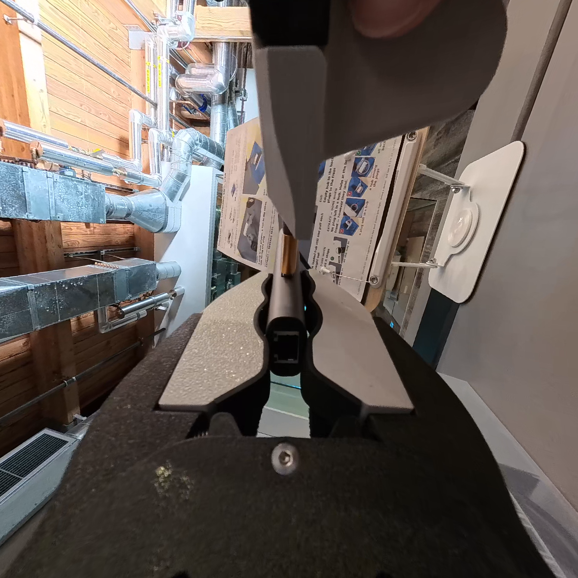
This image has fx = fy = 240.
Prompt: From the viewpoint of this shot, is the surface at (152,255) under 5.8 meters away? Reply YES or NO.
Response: YES

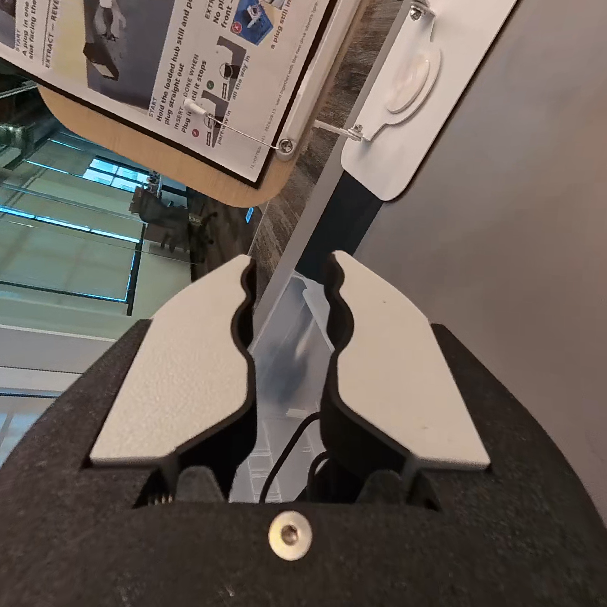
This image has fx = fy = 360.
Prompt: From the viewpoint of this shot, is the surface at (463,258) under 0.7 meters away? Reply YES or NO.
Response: YES

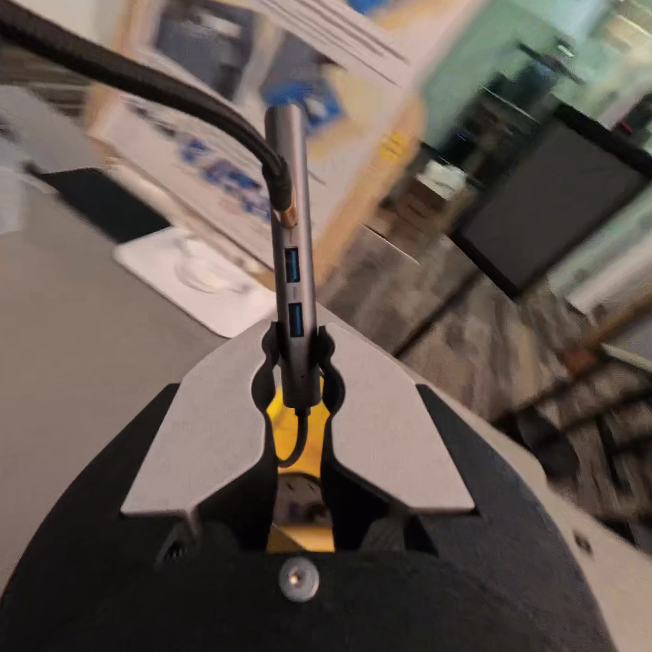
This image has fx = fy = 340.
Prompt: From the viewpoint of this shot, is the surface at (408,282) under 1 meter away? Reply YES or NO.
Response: NO

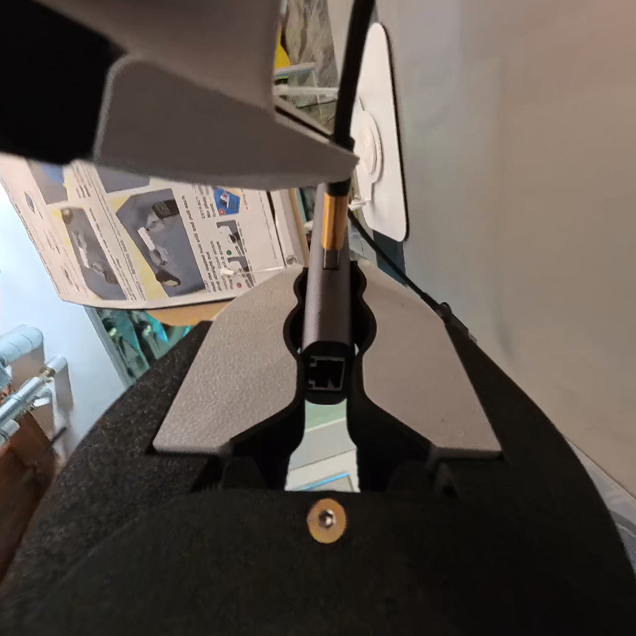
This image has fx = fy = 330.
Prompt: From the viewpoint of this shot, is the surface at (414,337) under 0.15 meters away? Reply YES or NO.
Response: YES

